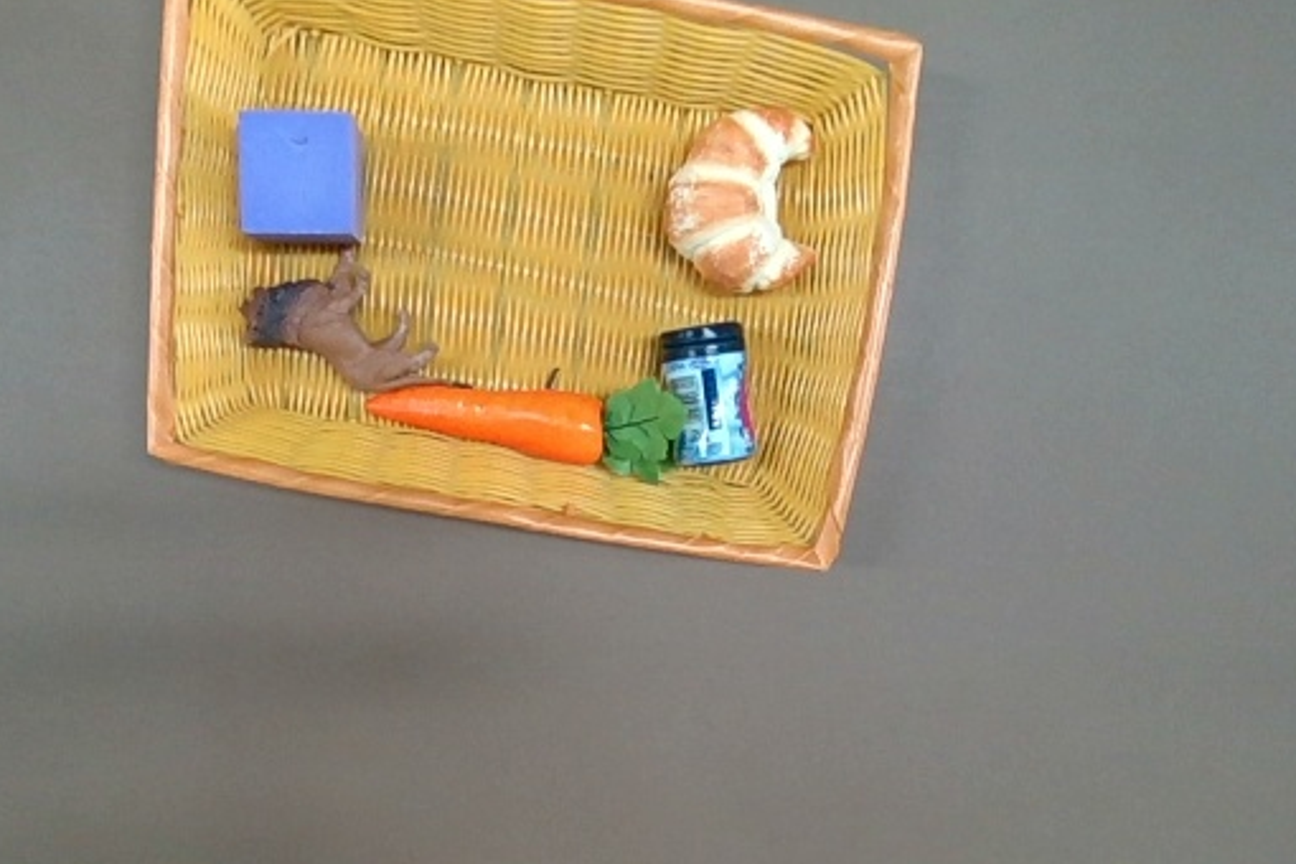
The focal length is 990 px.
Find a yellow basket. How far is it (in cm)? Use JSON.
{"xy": [527, 97], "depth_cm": 57.1}
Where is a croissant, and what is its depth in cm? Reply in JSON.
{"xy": [725, 229], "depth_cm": 54.1}
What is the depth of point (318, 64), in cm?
56.2
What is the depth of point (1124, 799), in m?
0.641
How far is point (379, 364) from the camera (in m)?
0.575
